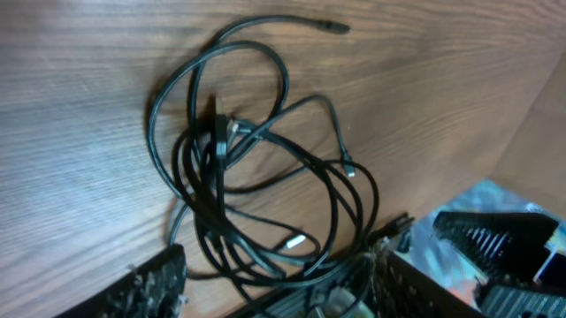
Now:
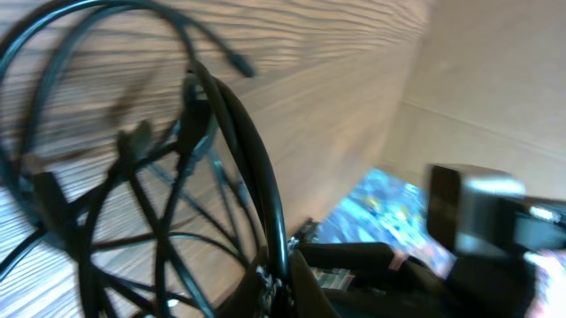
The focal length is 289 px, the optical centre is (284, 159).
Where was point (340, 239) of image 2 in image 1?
[432, 254]
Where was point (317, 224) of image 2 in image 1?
[411, 221]
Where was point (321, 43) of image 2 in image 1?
[444, 37]
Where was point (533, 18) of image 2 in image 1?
out of view
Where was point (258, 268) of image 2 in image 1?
on the gripper
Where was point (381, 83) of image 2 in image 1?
[509, 83]
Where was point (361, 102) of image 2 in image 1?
[480, 101]
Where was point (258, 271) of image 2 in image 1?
on the gripper
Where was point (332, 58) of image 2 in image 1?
[453, 52]
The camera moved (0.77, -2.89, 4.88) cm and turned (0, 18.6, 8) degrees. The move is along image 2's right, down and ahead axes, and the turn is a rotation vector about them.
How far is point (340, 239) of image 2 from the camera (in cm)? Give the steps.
Same point in image 1: (432, 254)
Lens distortion: small
Corrected for the turn = (432, 254) rotated by (0, -18.6, -8) degrees = (338, 231)
Shift in y = 231 - 239 = -8 px, too small to triangulate
Depth by eye ≈ 105.8 cm
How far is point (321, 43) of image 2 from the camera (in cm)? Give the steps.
Same point in image 1: (444, 37)
Lens distortion: small
Corrected for the turn = (444, 37) rotated by (0, -18.6, -8) degrees = (321, 37)
Shift in y = 37 - 43 = -6 px, too small to triangulate
Depth by eye ≈ 30.3 cm
